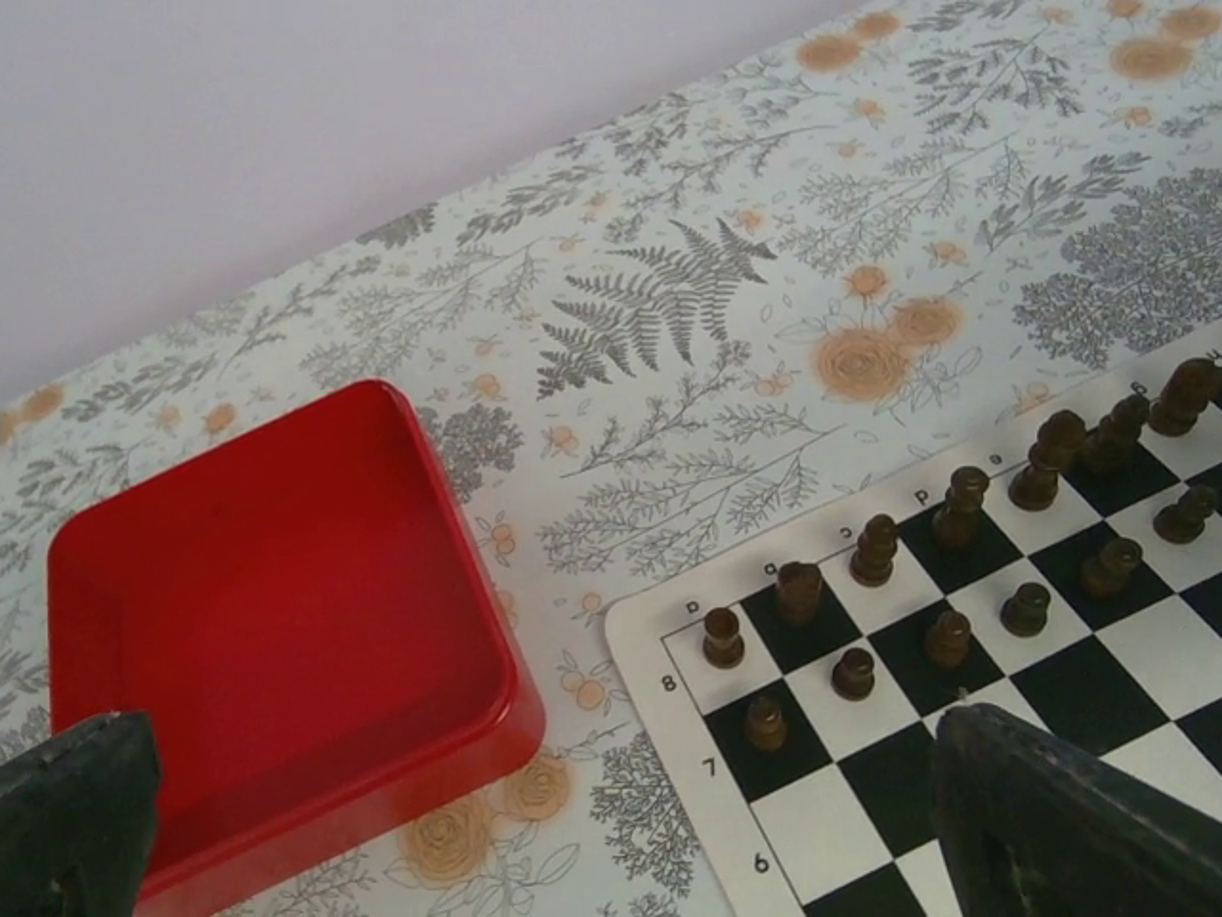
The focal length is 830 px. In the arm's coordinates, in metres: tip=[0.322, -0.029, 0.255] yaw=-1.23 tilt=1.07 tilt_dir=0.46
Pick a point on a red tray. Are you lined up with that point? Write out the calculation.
Red tray: at (275, 610)
Where the gripper would land if lowered vertically: below the picture
Error right in the picture ≈ -0.183 m
Error up in the picture ≈ 0.145 m
Picture right, in the arm's axes = (cos(yaw), sin(yaw)) = (cos(-1.23), sin(-1.23)) = (0.334, -0.942)
Picture up, in the arm's axes = (-sin(yaw), cos(yaw)) = (0.942, 0.334)
Move = error right × picture right + error up × picture up = -0.183 × (0.334, -0.942) + 0.145 × (0.942, 0.334) = (0.075, 0.221) m
Goal = tip + move = (0.322, -0.029) + (0.075, 0.221) = (0.397, 0.192) m
Length of the move = √(0.075² + 0.221²) = 0.233 m
Lined up (within 0.02 m)? 0.233 ≥ 0.02, so no
